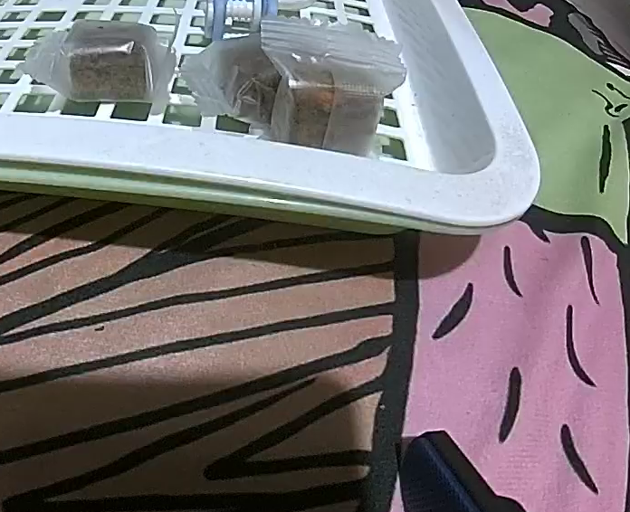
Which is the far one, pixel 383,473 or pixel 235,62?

pixel 235,62

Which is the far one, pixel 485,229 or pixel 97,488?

pixel 485,229

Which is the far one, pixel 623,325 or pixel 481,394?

pixel 623,325

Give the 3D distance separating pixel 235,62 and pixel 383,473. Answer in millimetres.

115

